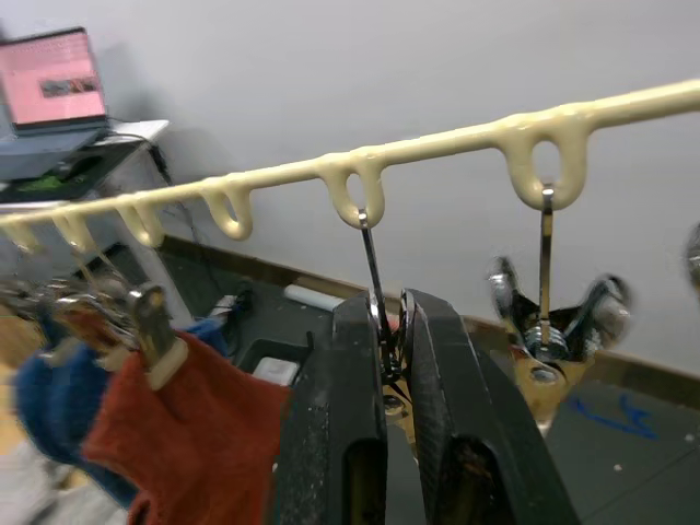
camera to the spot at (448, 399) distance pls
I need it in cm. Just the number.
6.4
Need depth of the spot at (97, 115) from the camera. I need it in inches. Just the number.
40.4
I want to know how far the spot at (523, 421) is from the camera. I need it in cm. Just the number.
6.3
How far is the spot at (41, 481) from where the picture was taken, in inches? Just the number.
12.9
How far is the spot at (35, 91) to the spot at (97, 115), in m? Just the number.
0.190
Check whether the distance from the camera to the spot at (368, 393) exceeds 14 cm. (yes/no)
no
